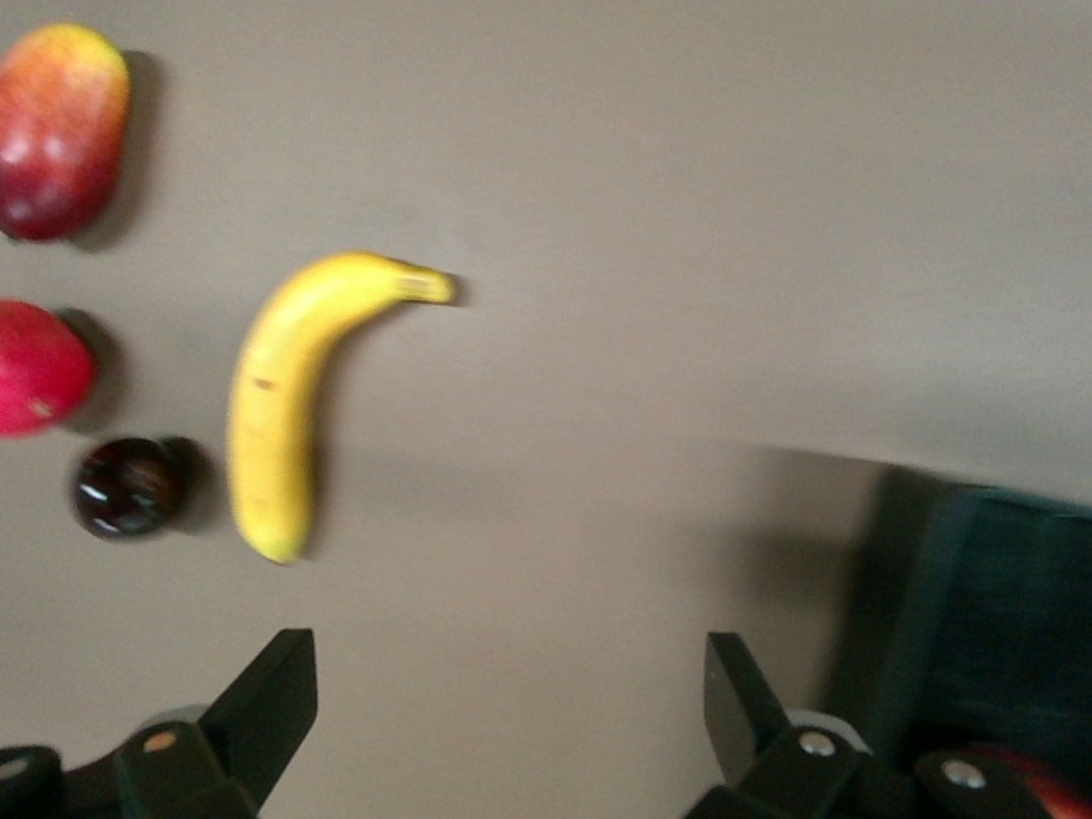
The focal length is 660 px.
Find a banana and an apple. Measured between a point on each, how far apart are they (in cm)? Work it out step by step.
Banana: at (347, 289), depth: about 34.2 cm
Apple: at (46, 365), depth: about 36.2 cm
Difference across the image: about 17.7 cm
Depth difference = 36.2 - 34.2 = 2.0 cm
Distance = sqrt(difference across the image^2 + depth difference^2) = sqrt(17.7^2 + 2.0^2) = 17.8 cm
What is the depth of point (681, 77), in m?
0.33
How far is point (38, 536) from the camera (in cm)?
43.0
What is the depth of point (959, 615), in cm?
33.8
